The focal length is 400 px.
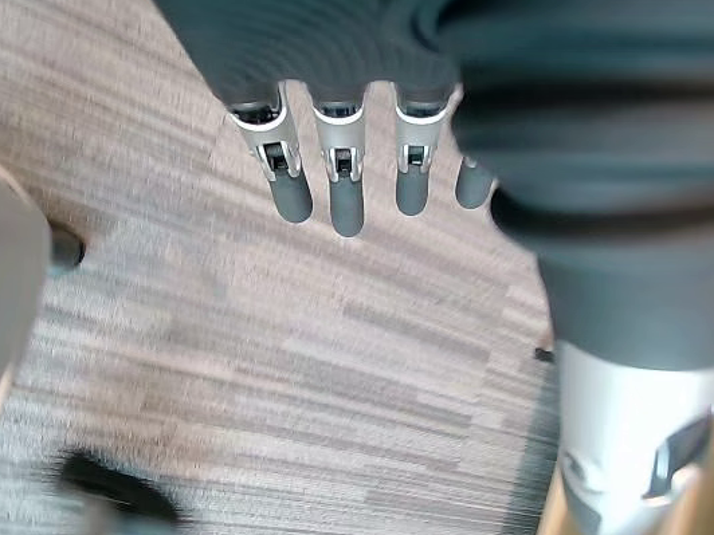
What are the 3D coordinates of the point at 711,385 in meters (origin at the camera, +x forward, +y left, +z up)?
(0.076, -0.070, -0.023)

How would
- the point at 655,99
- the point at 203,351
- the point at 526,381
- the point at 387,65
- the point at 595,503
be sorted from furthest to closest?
1. the point at 526,381
2. the point at 203,351
3. the point at 595,503
4. the point at 387,65
5. the point at 655,99

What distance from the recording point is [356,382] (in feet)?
2.03

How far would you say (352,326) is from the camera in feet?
2.01

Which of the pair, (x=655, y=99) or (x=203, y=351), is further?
(x=203, y=351)

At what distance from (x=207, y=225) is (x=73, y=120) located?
0.599 feet

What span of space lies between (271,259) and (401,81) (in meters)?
0.50

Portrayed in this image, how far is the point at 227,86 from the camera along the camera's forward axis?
0.10 m

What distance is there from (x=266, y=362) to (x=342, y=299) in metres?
0.14

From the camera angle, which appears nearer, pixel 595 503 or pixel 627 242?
pixel 627 242

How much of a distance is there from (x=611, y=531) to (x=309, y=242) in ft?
1.65

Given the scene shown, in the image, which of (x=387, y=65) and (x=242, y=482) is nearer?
(x=387, y=65)

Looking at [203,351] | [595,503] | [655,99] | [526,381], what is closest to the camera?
[655,99]

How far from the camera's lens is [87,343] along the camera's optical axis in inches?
19.60

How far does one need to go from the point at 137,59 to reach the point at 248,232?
9.35 inches

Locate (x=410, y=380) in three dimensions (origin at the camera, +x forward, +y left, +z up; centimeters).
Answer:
(65.3, -9.0, -18.6)

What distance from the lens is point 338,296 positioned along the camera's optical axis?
60.5 centimetres

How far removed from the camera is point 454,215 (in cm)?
68.1

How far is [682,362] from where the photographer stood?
6.9 cm

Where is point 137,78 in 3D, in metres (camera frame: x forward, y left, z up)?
(0.500, 0.261, 0.225)

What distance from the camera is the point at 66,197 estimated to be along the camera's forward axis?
48.0 cm

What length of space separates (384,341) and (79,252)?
1.386 feet

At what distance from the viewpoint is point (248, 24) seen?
0.08 metres
